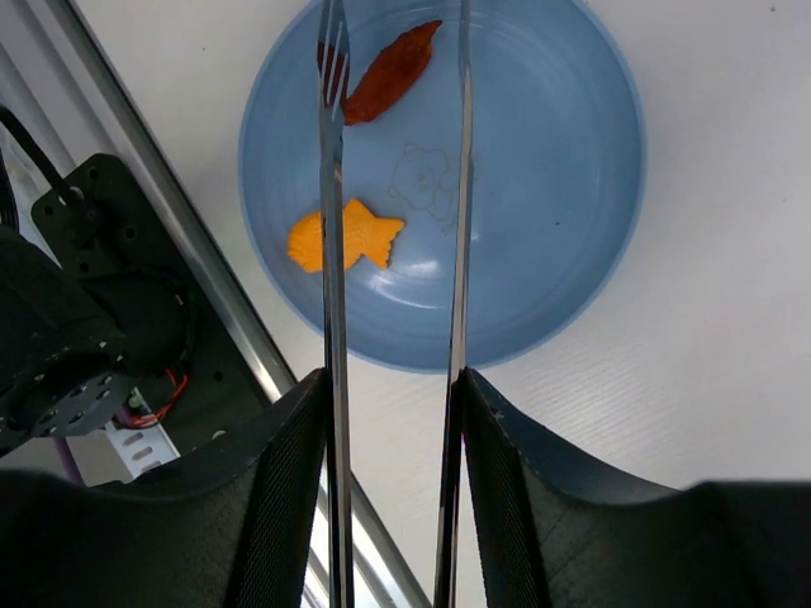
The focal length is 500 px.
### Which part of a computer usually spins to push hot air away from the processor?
The cooling fan

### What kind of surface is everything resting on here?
A plain whitish tabletop

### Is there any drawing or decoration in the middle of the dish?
Yes, there is a faint outline of a cartoon animal that looks like a bear.

### Sideways distance, fingertips to the point @ <387, 74>? Reply in plain English.
The lateral move that lines the hand up with the point @ <387, 74> is 0.5 cm to the left.

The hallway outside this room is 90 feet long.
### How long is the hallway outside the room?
The hallway is 90 feet long.

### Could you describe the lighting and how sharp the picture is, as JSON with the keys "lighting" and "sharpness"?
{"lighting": "soft and somewhat dim", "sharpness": "slightly soft but clear enough to make out objects"}

